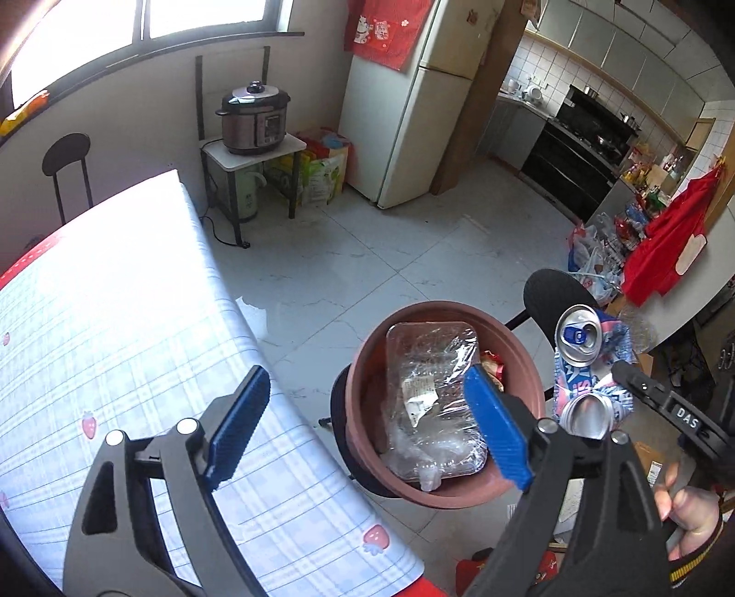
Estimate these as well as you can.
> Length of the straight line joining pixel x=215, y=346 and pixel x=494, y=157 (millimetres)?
About 3244 mm.
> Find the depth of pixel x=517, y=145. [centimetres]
About 236.4 cm.
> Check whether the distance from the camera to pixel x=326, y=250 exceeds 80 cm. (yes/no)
Yes.
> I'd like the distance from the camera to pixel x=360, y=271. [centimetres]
About 131.1 cm.
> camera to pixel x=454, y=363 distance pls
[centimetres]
About 32.0 cm.
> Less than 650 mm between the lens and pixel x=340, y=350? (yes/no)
No.
